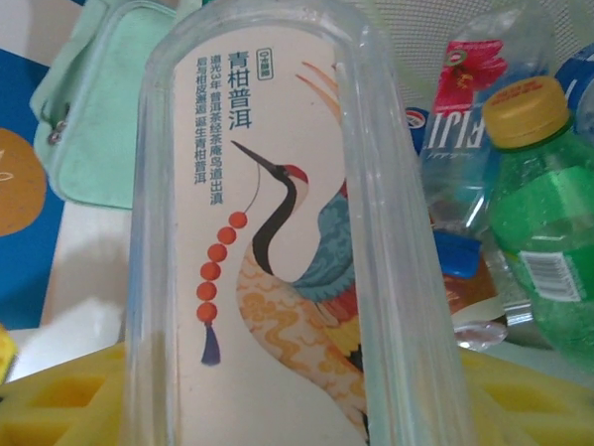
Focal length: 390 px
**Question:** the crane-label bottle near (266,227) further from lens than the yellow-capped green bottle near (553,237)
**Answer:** no

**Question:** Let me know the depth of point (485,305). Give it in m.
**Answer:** 0.234 m

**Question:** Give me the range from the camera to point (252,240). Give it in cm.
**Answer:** 6.2 cm

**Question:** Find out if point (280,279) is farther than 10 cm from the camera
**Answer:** no

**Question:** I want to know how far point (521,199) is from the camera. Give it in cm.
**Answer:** 17.1 cm

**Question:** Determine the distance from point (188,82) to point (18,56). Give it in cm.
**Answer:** 64.2 cm

